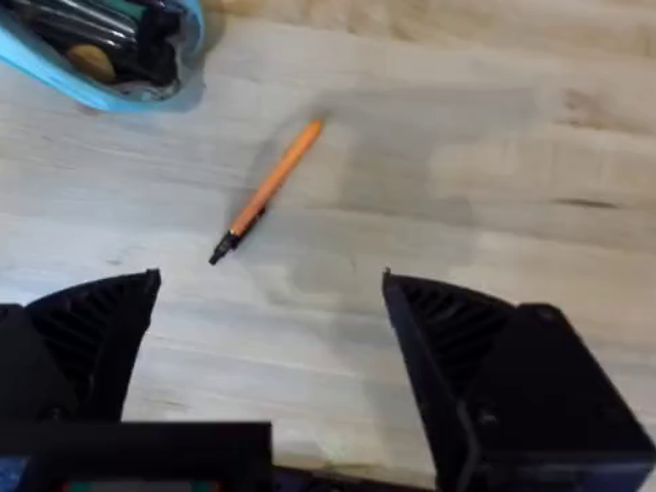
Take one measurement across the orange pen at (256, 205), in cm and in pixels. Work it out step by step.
Physical size ≈ 14.3 cm
Edge pixels: (215, 264), (317, 121)
Size in pixels = √((317 - 215)² + (264 - 121)²) = 176 px
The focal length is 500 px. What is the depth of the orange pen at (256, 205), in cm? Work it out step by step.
Distance = focal length × physical size / size in pixels = 500 × 14.3 / 176 = 40.6 cm
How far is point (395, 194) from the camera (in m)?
0.405
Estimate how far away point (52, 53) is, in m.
0.347
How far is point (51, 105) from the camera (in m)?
0.406
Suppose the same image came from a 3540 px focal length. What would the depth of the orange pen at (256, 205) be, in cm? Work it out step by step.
Distance = focal length × physical size / size in pixels = 3540 × 14.3 / 176 = 287.6 cm
